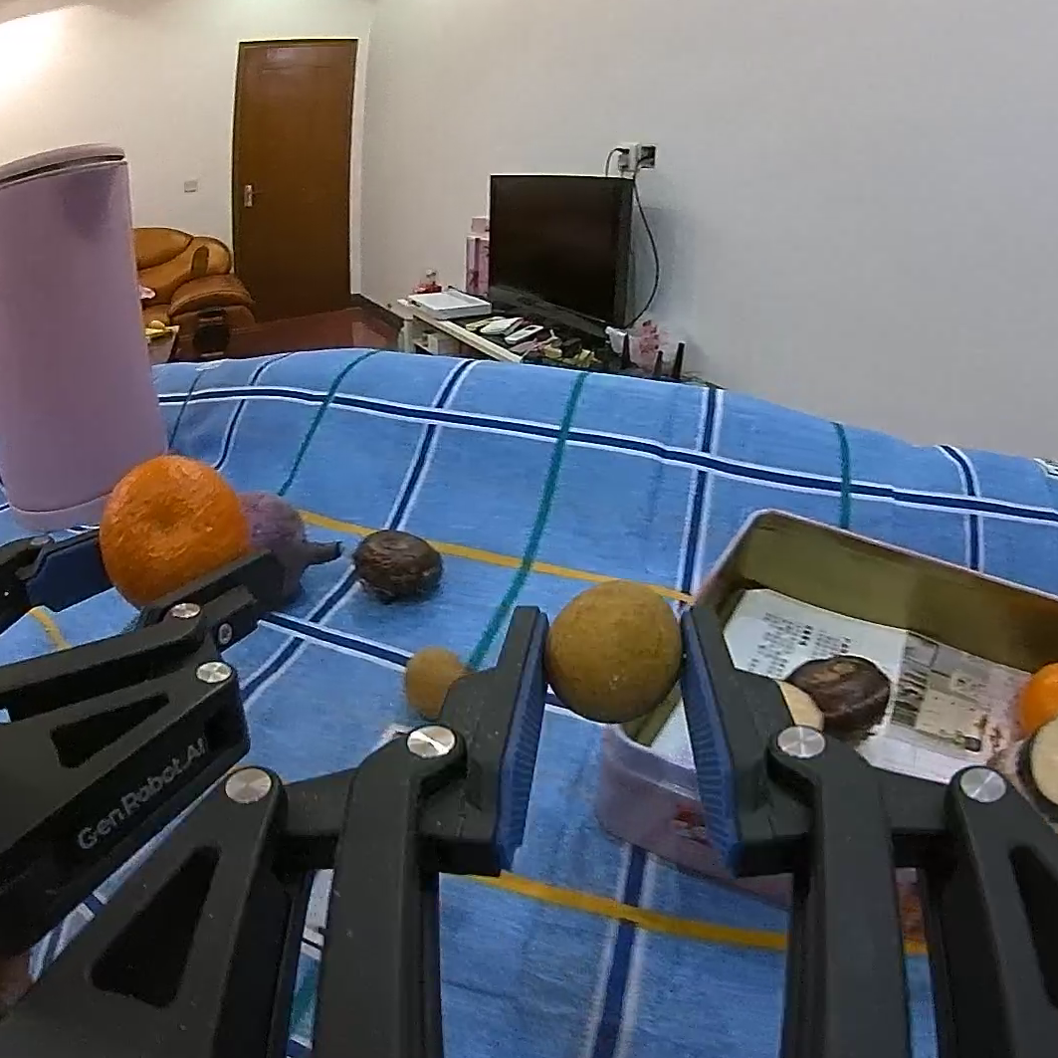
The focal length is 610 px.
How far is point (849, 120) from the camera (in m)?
1.16
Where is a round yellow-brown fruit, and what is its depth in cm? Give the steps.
Position in the image: (614, 637)
Endpoints: (613, 581), (613, 723)
Size in the image = 723 - 581 = 142 px
True size: about 2.7 cm
Depth = focal length * true size / size in the image = 610 * 2.7 / 142 = 11.6 cm
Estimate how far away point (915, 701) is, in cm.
22.0
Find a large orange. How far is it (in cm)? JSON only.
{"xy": [172, 521], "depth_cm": 13.1}
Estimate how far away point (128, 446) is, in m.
0.30
